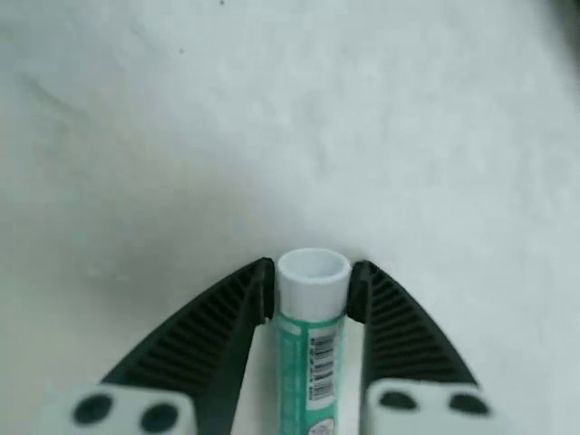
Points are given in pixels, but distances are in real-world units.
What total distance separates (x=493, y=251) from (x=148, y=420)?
0.347 ft

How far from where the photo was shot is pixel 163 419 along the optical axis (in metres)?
0.07

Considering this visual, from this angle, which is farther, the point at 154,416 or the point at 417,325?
the point at 417,325

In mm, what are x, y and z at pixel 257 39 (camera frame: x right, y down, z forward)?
(-11, -47, 107)

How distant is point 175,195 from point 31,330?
74 mm

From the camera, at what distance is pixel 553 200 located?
120 mm

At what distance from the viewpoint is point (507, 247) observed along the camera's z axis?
0.414 ft

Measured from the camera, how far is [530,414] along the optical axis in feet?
0.50

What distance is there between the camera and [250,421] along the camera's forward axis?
0.520ft

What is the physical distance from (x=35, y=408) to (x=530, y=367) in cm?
18.4

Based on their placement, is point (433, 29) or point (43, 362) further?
point (43, 362)

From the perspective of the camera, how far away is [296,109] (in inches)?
4.49

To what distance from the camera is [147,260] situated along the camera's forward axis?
0.13 meters

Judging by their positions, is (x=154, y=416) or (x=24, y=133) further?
(x=24, y=133)

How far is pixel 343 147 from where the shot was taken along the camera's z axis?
11.8 cm

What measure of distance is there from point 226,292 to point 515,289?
3.60 inches

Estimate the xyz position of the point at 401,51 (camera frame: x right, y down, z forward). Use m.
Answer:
(0.027, -0.044, 0.108)

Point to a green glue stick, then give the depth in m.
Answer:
(313, 363), 0.124 m
